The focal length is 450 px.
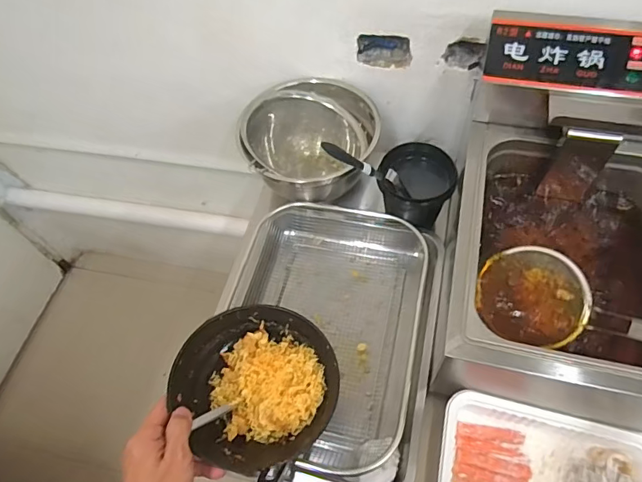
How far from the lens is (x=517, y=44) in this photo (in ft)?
1.916

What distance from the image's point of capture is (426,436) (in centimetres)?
66.7

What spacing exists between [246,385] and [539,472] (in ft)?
1.258

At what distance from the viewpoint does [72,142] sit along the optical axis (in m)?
1.352

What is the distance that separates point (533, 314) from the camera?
563 mm

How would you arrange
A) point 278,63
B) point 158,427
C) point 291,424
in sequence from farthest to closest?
point 278,63 > point 291,424 > point 158,427

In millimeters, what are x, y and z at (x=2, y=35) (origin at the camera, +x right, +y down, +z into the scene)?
(-699, -452, 1019)

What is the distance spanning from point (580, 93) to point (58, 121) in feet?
4.205

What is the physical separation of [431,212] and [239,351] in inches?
14.89

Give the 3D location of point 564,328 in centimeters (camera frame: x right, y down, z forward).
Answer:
(30.4, 10.9, 55.6)

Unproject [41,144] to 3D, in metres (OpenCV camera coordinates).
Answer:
(-0.800, -0.277, 1.326)

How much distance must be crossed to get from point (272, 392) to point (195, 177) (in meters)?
0.826

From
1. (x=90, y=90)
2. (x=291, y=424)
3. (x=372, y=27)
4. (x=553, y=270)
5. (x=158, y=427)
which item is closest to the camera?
(x=158, y=427)

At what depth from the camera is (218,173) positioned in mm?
1185

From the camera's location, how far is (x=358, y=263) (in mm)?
748

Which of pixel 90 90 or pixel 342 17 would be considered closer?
pixel 342 17

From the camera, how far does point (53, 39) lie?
1060 millimetres

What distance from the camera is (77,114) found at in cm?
127.4

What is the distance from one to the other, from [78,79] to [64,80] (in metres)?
0.040

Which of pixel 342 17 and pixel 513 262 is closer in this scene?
pixel 513 262

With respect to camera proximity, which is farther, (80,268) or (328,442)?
(80,268)

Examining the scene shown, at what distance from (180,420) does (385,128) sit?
2.060 feet

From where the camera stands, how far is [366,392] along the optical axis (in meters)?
0.638
